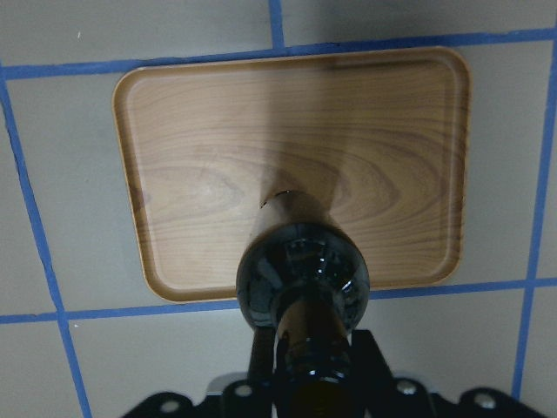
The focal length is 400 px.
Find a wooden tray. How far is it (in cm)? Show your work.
Location: (362, 131)
Edges: (129, 186), (464, 164)
Apparent span = sqrt((464 - 129)^2 + (186 - 164)^2) = 336 px
Actual span: about 31.2 cm
Distance = focal length * actual span / apparent span = 400 * 31.2 / 336 = 37.1 cm
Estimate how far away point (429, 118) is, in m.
0.361
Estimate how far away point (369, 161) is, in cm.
37.1
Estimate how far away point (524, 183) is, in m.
0.383
